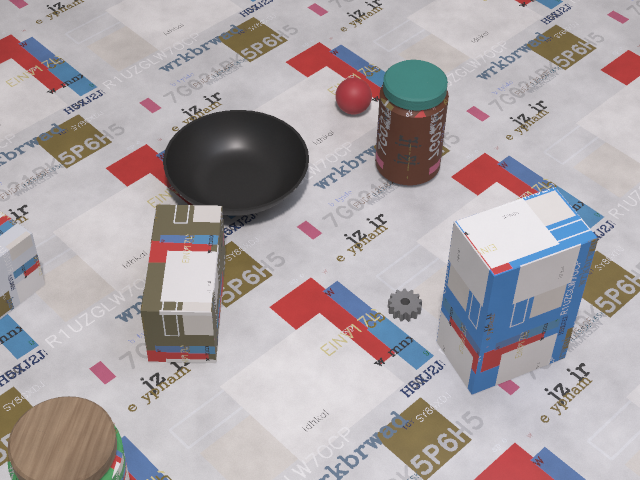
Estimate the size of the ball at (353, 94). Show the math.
Actual span ≈ 3.8 cm
Endpoints: (353, 77), (353, 113)
Span in pixels = 113 − 77 = 36 px
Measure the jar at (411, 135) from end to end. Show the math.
Actual span ≈ 12.8 cm
Endpoints: (408, 184), (416, 60)
Span in pixels = √((416 − 408)² + (184 − 60)²) = 124 px
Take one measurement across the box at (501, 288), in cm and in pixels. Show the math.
Actual span ≈ 11.7 cm
Endpoints: (445, 281), (580, 300)
Span in pixels = √((580 − 445)² + (300 − 281)²) = 136 px
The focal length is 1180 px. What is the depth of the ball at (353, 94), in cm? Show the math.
Distance from the camera = focal length × actual span ÷ span in pixels = 1180 × 3.8 ÷ 36 = 124.6 cm
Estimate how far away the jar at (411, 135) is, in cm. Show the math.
Distance from the camera = focal length × actual span ÷ span in pixels = 1180 × 12.8 ÷ 124 = 121.8 cm
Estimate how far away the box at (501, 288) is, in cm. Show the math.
Distance from the camera = focal length × actual span ÷ span in pixels = 1180 × 11.7 ÷ 136 = 101.5 cm
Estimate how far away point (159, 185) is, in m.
1.217
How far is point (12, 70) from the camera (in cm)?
133.6
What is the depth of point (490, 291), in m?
0.942
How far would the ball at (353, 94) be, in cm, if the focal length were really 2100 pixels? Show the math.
Distance from the camera = focal length × actual span ÷ span in pixels = 2100 × 3.8 ÷ 36 = 221.7 cm
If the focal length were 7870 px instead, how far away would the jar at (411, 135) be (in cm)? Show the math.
Distance from the camera = focal length × actual span ÷ span in pixels = 7870 × 12.8 ÷ 124 = 812.4 cm
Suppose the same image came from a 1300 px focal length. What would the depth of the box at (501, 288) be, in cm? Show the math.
Distance from the camera = focal length × actual span ÷ span in pixels = 1300 × 11.7 ÷ 136 = 111.8 cm
